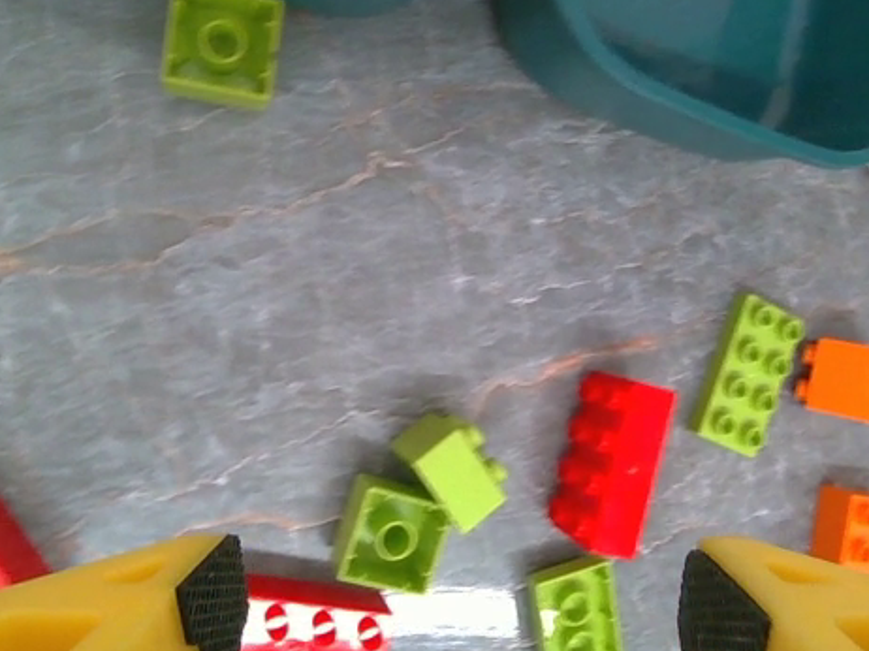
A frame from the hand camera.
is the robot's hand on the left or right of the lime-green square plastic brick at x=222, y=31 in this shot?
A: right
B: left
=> A: right
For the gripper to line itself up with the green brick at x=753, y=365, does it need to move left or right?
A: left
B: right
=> B: right
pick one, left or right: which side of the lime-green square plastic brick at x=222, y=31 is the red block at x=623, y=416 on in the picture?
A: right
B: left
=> A: right
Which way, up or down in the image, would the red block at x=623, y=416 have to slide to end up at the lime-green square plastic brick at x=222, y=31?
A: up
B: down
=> A: up
